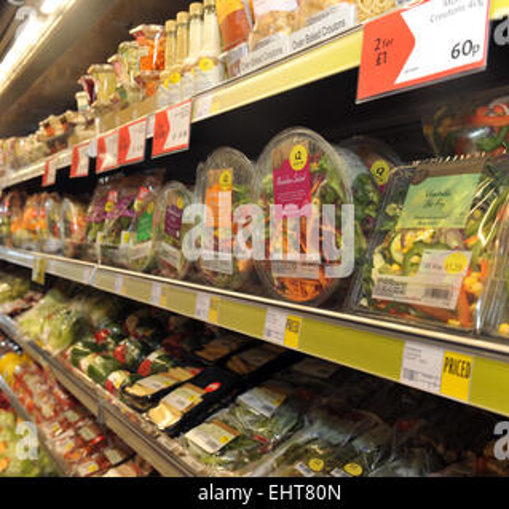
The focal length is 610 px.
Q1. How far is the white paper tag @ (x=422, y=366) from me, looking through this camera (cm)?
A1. 59.1

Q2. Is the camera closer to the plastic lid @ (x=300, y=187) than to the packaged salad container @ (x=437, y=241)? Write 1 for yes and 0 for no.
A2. 0

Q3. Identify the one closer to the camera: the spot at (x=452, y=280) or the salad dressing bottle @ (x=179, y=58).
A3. spot at (x=452, y=280)

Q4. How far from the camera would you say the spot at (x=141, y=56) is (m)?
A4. 1.249

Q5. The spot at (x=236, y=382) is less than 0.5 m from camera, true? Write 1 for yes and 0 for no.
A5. 0

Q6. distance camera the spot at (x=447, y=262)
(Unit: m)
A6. 0.646

